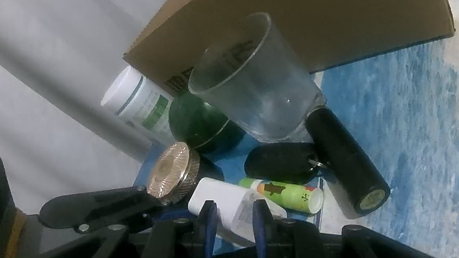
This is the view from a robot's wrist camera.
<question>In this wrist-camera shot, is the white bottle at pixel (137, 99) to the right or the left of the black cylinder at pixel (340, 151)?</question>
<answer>left</answer>
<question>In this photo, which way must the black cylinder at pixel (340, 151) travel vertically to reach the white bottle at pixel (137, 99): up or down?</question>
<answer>up</answer>
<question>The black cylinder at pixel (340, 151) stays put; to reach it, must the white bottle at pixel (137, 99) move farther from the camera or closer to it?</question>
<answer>closer</answer>
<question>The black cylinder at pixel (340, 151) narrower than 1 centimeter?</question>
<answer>no</answer>
